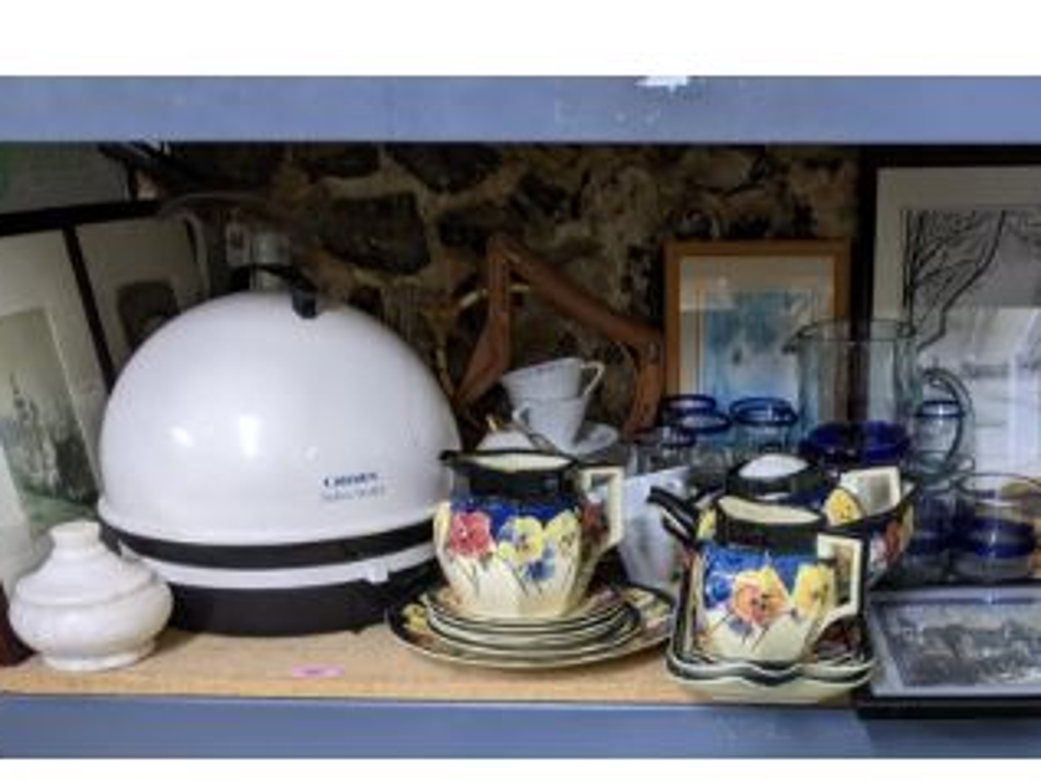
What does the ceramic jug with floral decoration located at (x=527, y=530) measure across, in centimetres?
About 15.7 cm across.
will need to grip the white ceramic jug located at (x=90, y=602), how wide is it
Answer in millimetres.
The white ceramic jug located at (x=90, y=602): about 136 mm.
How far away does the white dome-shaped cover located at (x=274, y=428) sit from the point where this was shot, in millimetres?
I'd estimate 1490 mm.
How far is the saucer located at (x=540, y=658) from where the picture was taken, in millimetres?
I'd say 1477 mm.
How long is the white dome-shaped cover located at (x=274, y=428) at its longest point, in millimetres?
It comes to about 316 mm.
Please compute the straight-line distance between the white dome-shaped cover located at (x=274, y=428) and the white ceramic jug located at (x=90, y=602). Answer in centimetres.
Roughly 22.0 cm.
